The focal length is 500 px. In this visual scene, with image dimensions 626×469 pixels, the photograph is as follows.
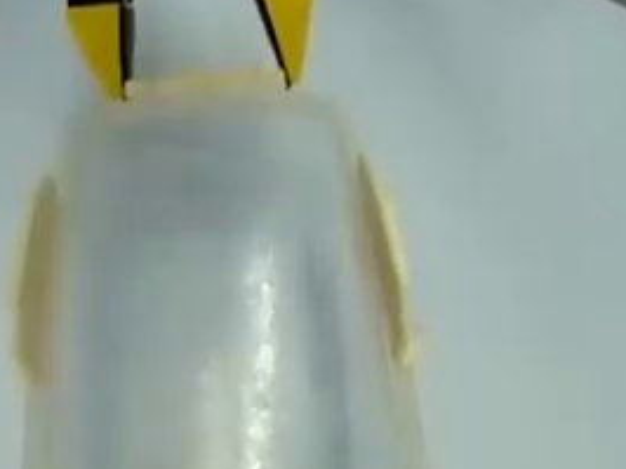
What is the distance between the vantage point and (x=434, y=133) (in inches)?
13.38

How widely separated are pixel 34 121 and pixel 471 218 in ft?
0.93

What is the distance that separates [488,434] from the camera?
0.740ft

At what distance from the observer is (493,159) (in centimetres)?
33.9

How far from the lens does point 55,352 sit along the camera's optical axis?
204 mm

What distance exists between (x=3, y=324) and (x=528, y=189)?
33.5 centimetres

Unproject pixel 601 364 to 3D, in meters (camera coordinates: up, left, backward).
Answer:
(-0.066, -0.181, -0.266)

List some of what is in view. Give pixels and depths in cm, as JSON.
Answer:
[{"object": "container", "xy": [220, 352], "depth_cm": 22.4}]

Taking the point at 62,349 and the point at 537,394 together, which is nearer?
the point at 62,349

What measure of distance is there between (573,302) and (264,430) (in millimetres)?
209

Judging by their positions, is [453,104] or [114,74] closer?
[114,74]

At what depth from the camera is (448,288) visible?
26.8 cm

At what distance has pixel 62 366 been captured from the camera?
0.20 metres

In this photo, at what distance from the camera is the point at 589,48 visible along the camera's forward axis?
0.53 metres

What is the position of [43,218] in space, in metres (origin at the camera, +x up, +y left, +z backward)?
(0.015, 0.142, -0.242)

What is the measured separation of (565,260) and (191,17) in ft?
1.07

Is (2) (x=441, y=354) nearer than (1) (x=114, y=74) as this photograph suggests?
No

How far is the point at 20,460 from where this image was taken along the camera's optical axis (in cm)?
17.5
